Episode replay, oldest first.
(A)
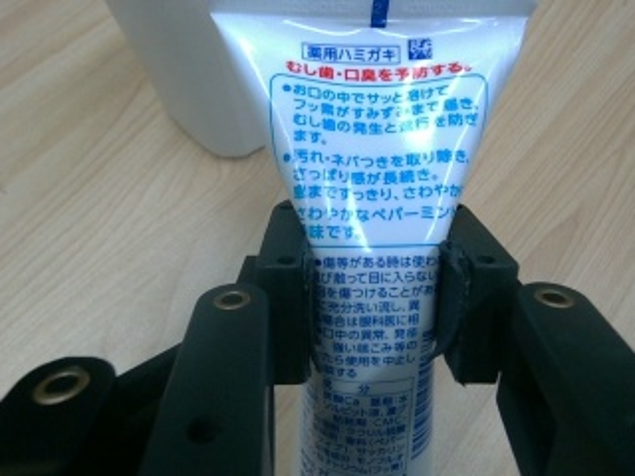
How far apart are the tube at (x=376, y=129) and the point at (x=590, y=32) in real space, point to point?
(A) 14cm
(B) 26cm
(B)
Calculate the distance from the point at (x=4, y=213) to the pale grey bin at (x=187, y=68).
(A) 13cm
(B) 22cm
(A)
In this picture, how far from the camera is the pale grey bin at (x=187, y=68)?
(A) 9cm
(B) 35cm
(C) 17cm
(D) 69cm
(C)
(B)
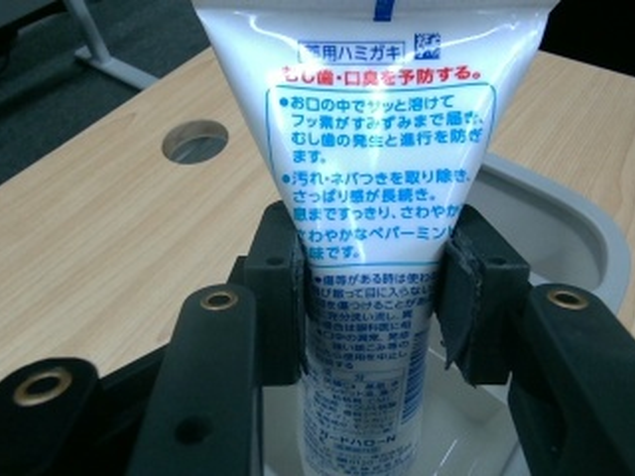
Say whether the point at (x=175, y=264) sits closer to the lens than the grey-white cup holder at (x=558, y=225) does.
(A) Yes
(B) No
(B)
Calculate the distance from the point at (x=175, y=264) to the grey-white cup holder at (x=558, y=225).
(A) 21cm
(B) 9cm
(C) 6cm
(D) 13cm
(A)
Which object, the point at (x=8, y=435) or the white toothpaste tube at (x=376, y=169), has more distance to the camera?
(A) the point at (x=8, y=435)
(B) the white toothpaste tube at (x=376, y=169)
(B)
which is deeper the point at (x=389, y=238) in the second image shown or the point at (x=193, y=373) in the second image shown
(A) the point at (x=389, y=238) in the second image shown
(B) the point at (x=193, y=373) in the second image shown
(A)
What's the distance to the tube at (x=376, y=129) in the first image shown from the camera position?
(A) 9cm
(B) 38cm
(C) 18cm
(A)
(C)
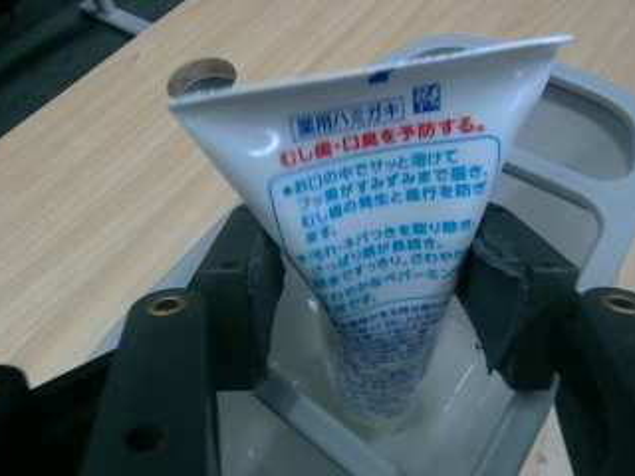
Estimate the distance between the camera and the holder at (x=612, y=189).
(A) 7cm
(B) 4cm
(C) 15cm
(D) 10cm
(D)
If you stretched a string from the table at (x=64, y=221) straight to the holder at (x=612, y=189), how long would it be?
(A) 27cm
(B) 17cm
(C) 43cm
(A)
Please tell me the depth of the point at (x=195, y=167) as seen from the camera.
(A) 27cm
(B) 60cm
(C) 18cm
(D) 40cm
(A)
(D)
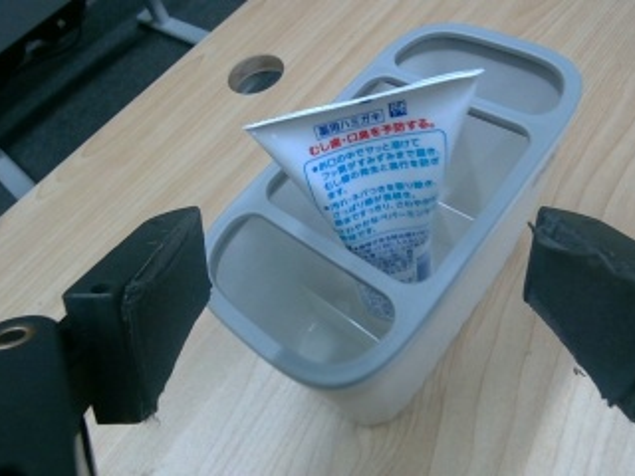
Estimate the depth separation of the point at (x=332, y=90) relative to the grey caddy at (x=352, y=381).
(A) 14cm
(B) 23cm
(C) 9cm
(B)
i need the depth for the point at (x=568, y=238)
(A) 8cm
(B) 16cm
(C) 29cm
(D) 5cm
(A)
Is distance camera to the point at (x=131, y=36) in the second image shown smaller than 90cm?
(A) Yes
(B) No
(B)
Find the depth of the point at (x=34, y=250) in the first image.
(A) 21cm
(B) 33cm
(A)
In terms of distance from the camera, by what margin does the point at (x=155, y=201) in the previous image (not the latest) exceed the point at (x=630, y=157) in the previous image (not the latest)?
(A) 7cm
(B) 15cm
(B)
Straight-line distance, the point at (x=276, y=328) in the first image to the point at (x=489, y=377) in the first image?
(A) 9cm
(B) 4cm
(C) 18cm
(B)
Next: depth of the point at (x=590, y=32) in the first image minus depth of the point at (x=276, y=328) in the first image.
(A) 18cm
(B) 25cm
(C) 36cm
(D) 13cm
(A)
